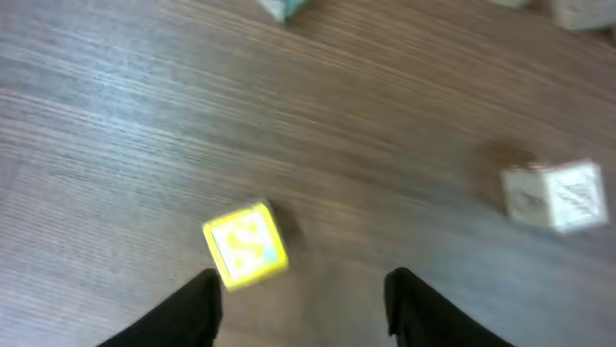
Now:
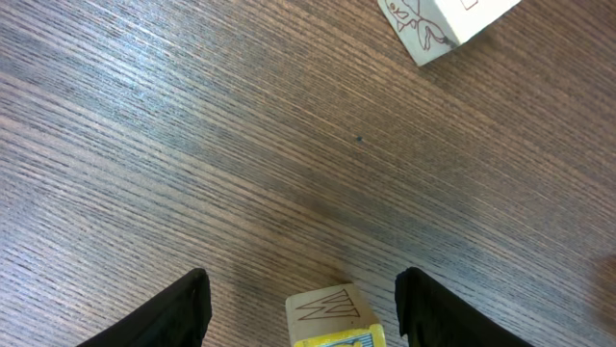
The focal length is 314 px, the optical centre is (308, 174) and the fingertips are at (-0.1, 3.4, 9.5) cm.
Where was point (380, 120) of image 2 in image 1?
[260, 68]
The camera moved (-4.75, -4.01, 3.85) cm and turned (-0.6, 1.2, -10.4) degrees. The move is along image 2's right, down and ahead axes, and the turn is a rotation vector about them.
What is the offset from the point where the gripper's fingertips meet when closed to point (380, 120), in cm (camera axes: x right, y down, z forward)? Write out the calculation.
Match in image 1: (260, 68)
Lens distortion: small
Without the rotation = (260, 68) rotated by (0.6, -1.2, 10.4) degrees = (273, 56)
Shift in x = 273 − 380 = -107 px
Pixels from centre = 273 − 308 = -35 px
Depth = (focal length × move right − pixels from centre × move ahead) / shift = (314 × (-4.75) − (-35) × 3.85) / (-107) = (-1491.5 − (-134.75)) / (-107) = -1356.75 / (-107) = 12.7 cm
Right of the camera = (x − centre x) × depth / focal length = (380 − 308) × 12.7 / 314 = 2.9 cm
Down from the camera = (y − centre y) × depth / focal length = (120 − 174) × 12.7 / 314 = -2.2 cm
From the fingertips = (right, down, depth) − fingertips = (2.9, -2.2, 12.7) − (-0.1, 3.4, 9.5) = (3.0, -5.6, 3.2) cm
Would the fingertips close on that exact spot? no
